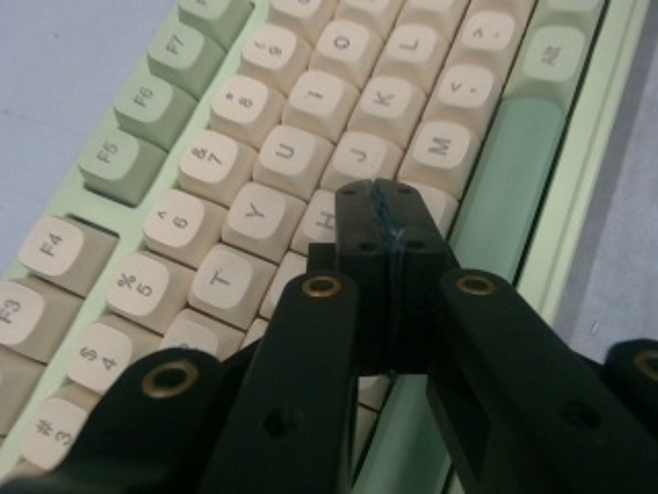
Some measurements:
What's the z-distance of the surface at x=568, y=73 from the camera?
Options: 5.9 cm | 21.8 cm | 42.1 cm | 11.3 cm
11.3 cm
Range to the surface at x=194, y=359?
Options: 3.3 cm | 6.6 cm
6.6 cm
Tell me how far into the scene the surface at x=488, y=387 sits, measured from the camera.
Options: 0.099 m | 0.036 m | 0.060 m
0.060 m
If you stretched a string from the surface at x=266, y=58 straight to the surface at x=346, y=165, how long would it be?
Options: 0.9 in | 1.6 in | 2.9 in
1.6 in
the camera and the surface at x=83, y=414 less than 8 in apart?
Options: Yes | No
Yes
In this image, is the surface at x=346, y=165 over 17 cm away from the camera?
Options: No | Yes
No
